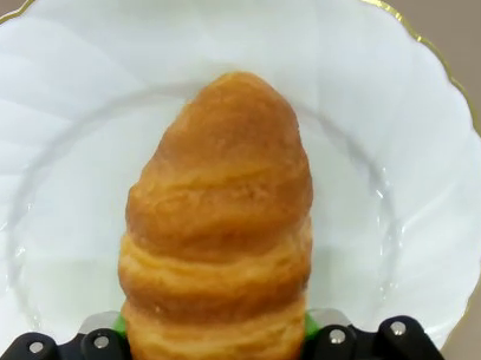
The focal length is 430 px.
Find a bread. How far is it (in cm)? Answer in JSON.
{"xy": [216, 243], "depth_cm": 9.5}
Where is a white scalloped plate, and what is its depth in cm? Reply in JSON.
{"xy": [46, 122], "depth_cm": 11.7}
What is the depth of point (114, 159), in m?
0.122
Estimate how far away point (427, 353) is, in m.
0.088
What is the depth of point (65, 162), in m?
0.122
